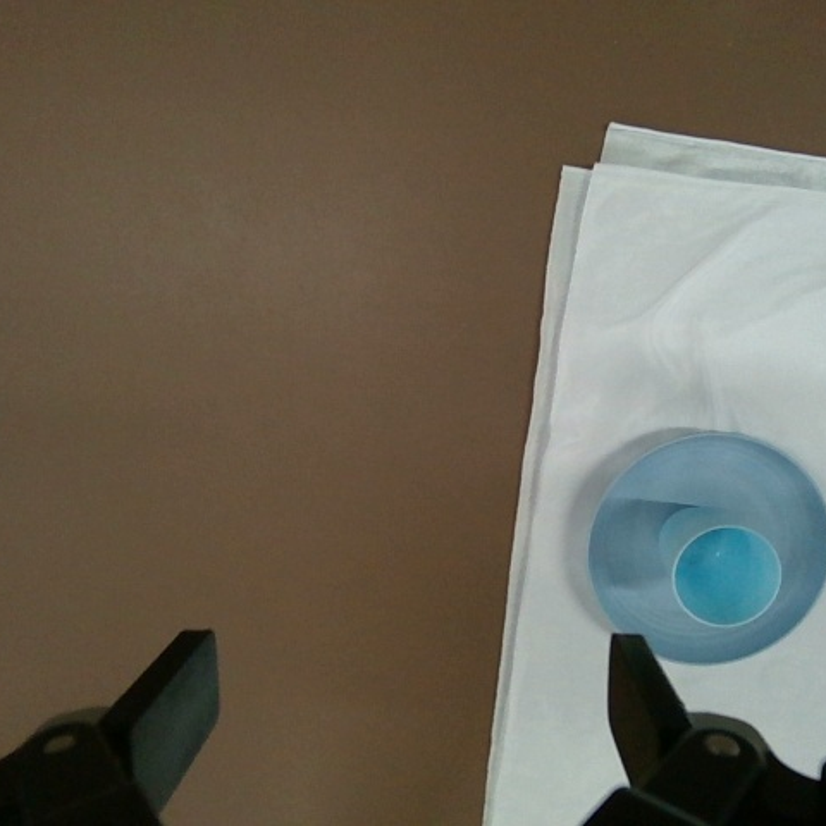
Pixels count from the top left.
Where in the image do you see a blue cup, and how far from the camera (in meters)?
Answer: column 727, row 575, 0.521 meters
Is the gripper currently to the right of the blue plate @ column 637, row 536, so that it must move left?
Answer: no
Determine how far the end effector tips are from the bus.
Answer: not found
